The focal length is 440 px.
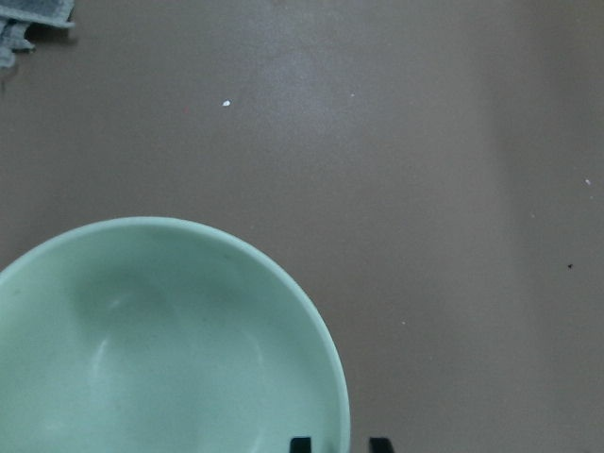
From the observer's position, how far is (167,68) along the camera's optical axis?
8.43 inches

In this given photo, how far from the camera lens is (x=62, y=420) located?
17.6 centimetres

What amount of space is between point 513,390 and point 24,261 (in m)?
0.209

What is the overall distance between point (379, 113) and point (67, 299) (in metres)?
0.161

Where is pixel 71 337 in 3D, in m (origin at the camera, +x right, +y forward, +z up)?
(-0.094, 0.176, -0.045)

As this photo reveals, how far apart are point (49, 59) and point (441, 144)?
0.643 ft

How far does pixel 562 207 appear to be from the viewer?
21.5cm

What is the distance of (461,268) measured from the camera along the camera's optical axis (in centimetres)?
20.8

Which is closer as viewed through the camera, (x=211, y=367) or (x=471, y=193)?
(x=211, y=367)

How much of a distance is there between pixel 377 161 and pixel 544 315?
0.354 feet

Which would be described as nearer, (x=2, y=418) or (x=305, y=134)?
(x=2, y=418)

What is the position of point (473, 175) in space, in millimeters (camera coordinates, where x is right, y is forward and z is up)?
(84, 215, 25)

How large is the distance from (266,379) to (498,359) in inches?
4.27

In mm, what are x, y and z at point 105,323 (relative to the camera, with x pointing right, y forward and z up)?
(-83, 184, -41)

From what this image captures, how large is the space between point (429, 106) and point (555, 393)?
14.9 cm

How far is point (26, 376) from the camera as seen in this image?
16.5cm

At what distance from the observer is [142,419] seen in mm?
187

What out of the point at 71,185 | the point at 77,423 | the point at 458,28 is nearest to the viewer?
the point at 77,423

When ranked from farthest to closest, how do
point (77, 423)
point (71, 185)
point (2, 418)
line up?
point (71, 185)
point (77, 423)
point (2, 418)

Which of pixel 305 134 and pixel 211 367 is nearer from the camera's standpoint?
pixel 211 367

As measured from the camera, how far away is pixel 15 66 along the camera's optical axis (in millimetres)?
210

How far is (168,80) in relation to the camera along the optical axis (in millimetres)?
213

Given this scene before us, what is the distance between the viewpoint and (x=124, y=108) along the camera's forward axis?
210 mm
